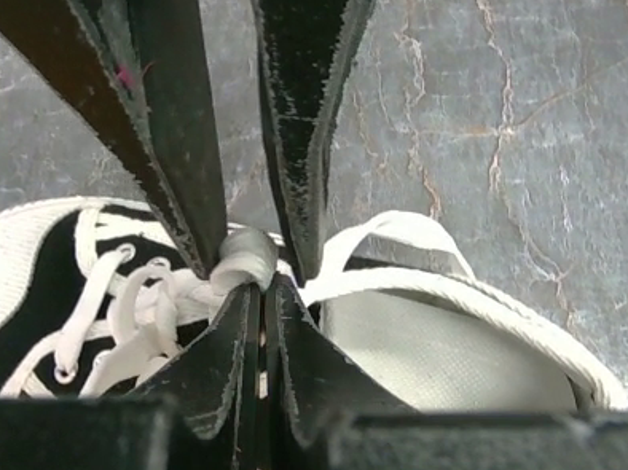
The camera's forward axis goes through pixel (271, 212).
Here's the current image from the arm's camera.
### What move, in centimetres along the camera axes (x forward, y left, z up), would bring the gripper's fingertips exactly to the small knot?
-1.2, 0.4, 1.0

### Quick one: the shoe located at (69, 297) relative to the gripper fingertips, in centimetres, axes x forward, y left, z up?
6.5, 6.8, -1.0

